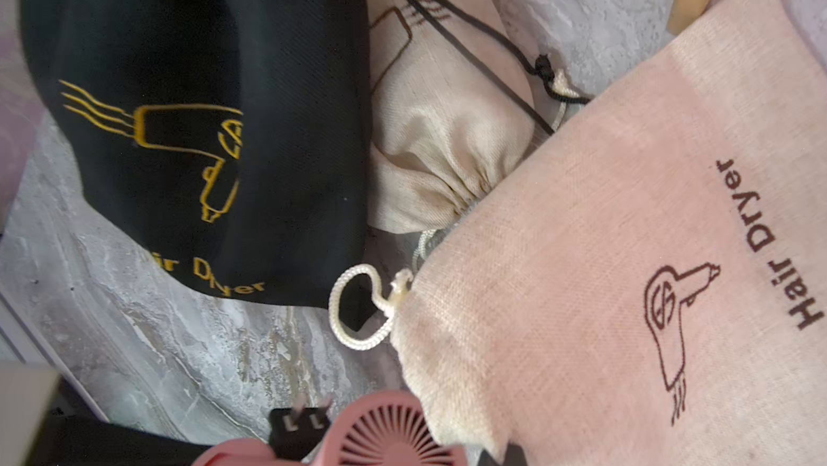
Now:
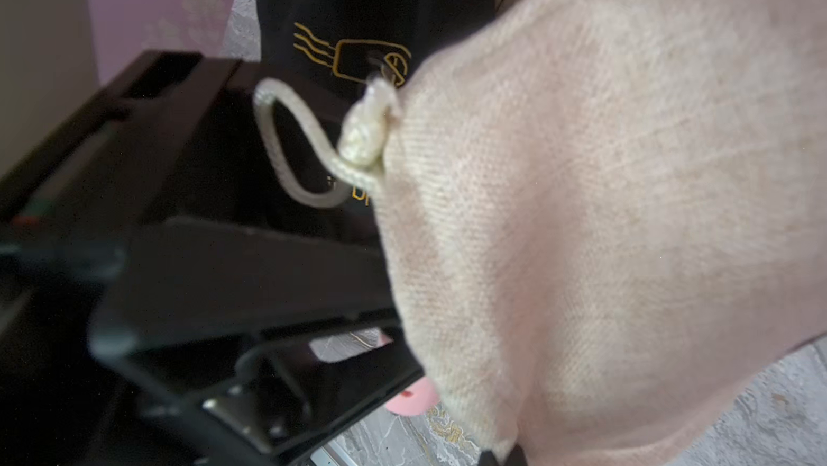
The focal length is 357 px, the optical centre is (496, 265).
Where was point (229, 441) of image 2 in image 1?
moved
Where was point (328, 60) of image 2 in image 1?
[126, 129]
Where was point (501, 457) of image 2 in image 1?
on the gripper
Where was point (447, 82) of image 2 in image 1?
moved
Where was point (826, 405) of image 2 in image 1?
out of view
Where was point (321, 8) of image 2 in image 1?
[100, 67]
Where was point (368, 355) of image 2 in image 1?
moved
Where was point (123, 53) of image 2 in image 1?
out of view
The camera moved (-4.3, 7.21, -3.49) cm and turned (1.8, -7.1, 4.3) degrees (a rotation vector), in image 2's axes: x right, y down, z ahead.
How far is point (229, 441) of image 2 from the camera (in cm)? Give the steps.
In image 1: it moved, so can't triangulate
Estimated depth ≈ 7.7 cm
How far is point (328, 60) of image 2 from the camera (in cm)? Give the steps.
In image 1: (126, 129)
Lens distortion: small, but non-square pixels can throw off triangulation
Estimated depth ≈ 20.3 cm
